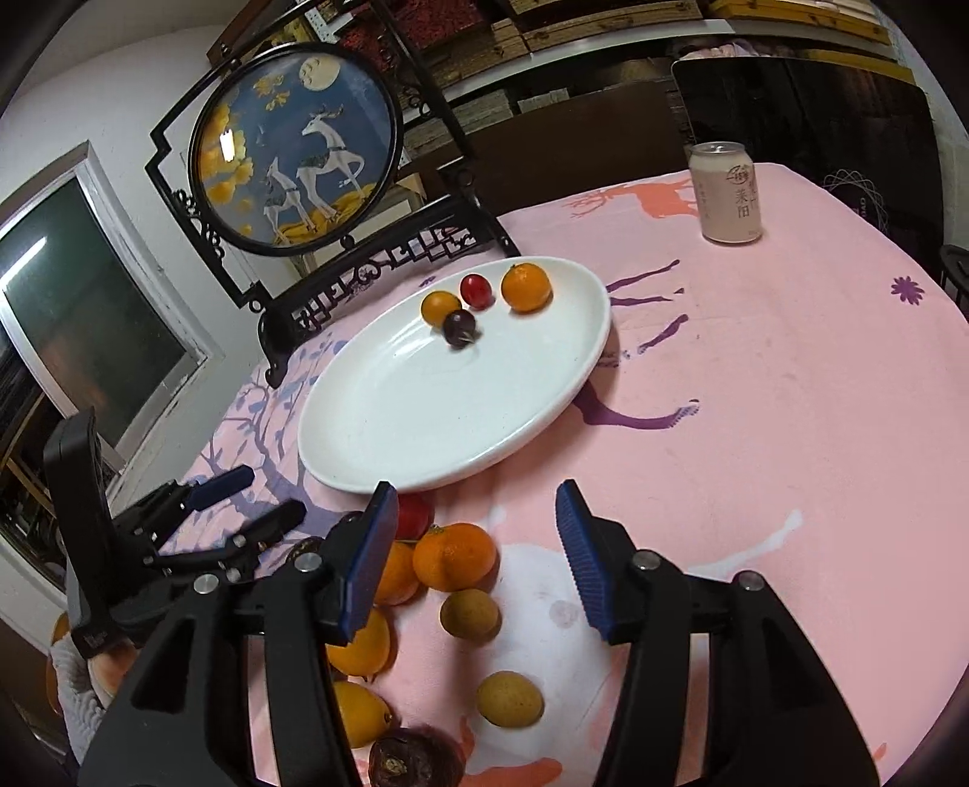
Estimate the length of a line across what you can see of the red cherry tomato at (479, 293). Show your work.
True size: about 3.5 cm
Opposite edges: (463, 278), (490, 304)
Size in pixels = sqrt((490 - 463)^2 + (304 - 278)^2) = 37 px
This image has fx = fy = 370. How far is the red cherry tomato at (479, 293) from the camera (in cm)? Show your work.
Depth = focal length * true size / size in pixels = 370 * 3.5 / 37 = 35.0 cm
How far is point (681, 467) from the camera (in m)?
0.161
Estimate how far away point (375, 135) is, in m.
0.371
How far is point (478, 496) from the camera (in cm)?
20.3
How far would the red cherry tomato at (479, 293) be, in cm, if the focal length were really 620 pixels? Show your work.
Depth = focal length * true size / size in pixels = 620 * 3.5 / 37 = 58.6 cm
